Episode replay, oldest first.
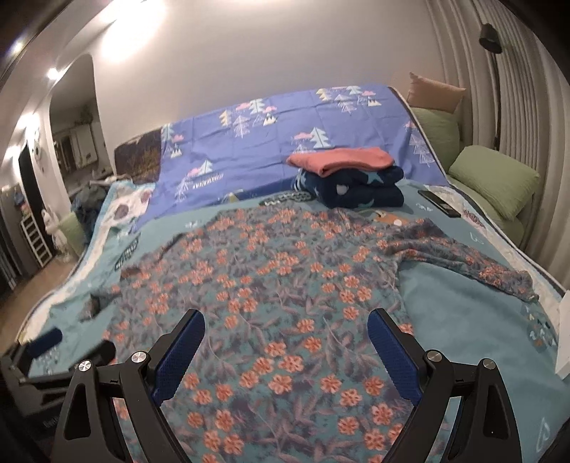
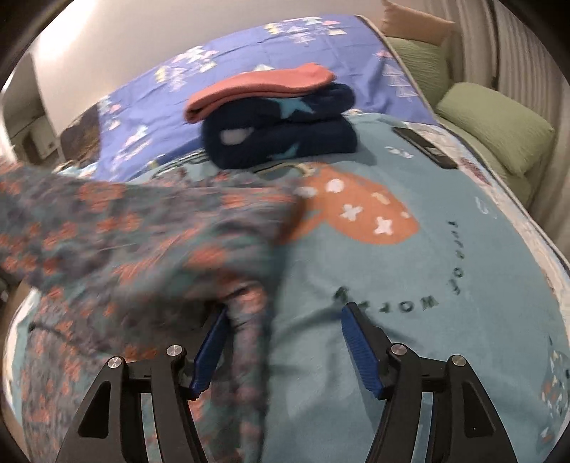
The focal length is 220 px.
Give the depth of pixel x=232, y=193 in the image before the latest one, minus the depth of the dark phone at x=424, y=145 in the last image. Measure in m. 0.448m.
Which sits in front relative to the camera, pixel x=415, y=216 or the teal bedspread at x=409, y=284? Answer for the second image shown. The teal bedspread at x=409, y=284.
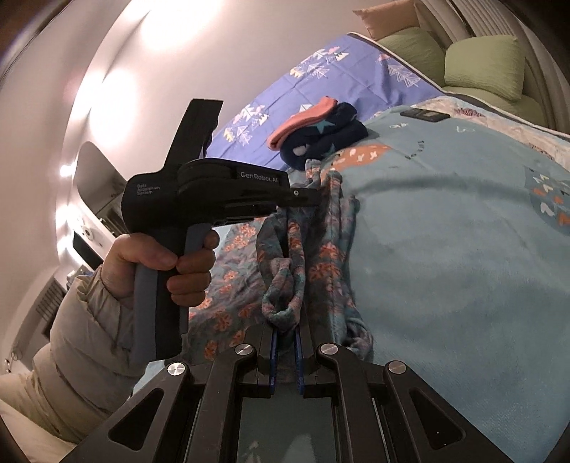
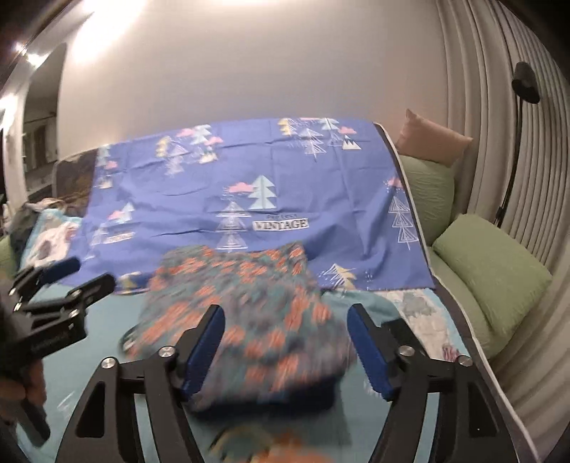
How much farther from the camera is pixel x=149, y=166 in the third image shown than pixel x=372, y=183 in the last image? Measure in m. 0.851m.
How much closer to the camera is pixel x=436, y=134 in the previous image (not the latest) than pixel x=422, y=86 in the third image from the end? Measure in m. 0.346m.
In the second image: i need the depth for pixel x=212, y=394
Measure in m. Roughly 0.088m.
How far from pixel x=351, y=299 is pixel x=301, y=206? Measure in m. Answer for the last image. Roughly 0.388m.
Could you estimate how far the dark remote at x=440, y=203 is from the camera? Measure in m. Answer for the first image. Roughly 0.529m.
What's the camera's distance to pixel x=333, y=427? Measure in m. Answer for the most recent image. Roughly 0.199m.
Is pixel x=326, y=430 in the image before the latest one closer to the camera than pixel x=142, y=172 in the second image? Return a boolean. True
